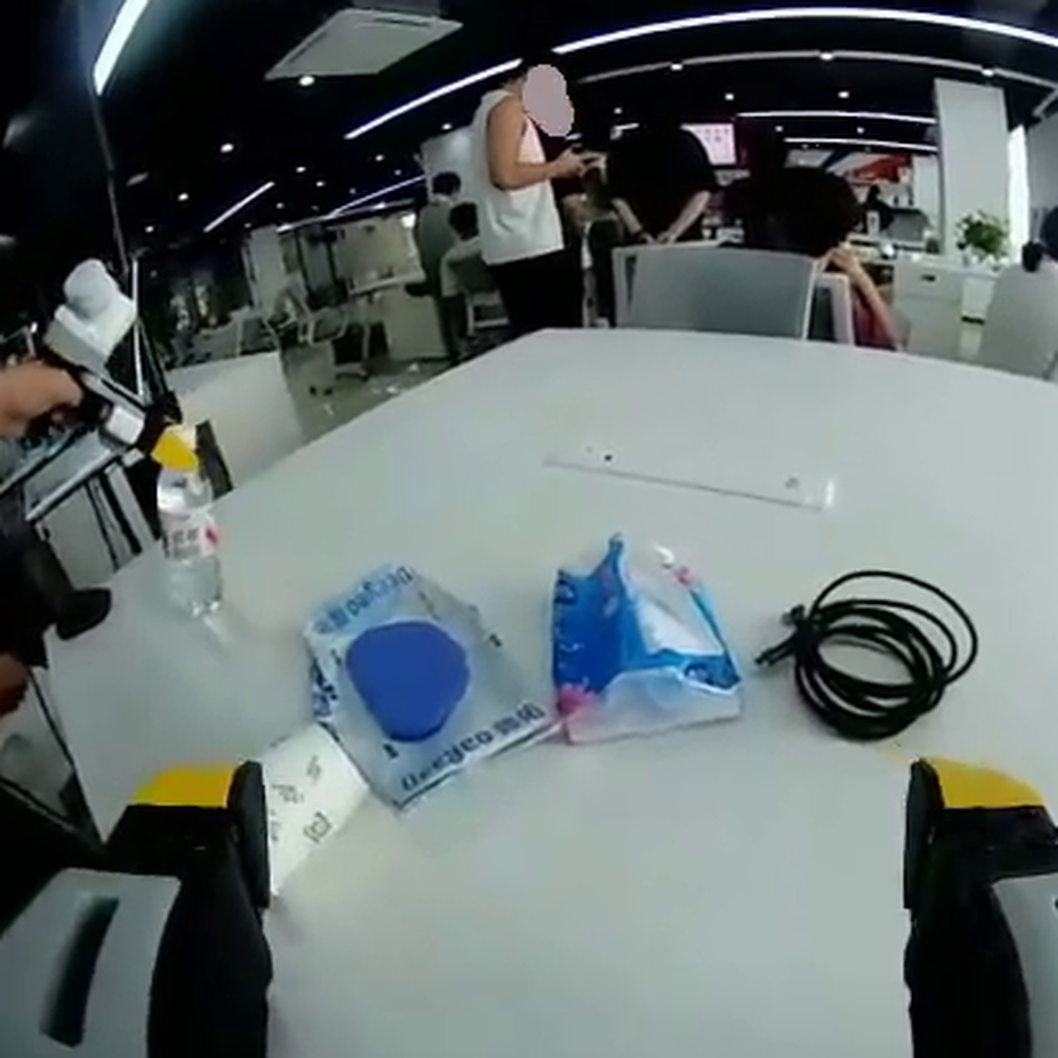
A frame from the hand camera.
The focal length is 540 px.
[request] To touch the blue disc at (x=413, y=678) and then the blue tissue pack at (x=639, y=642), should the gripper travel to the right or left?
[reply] right
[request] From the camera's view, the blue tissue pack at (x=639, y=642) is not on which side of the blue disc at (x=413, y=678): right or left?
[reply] left
